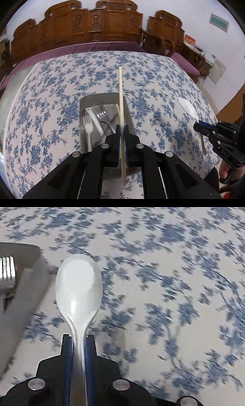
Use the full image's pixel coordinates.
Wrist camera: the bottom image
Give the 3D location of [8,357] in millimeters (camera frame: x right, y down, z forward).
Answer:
(-134, 64, 231)

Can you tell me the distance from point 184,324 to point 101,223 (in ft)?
0.853

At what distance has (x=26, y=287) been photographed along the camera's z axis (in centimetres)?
24.7

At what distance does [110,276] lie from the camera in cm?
32.3

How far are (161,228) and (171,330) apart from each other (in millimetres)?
222

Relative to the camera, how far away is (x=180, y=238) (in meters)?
0.382

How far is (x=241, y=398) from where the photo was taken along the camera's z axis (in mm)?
215

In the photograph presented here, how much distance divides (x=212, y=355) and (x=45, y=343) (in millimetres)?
209

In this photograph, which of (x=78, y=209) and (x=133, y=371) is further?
(x=78, y=209)

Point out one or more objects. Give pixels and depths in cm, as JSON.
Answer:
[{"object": "tray", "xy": [26, 298], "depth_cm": 25.4}, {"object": "white spoon", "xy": [78, 284], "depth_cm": 13.2}]

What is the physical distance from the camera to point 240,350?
251 millimetres

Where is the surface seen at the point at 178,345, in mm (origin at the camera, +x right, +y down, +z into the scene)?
(70, 47, 258)

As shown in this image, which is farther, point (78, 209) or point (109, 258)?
point (78, 209)

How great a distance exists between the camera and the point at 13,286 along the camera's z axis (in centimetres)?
29.9

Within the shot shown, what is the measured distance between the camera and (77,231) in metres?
0.391

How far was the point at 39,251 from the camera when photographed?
0.282 metres

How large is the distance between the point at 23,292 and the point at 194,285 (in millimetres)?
240

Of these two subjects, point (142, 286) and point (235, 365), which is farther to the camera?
point (142, 286)
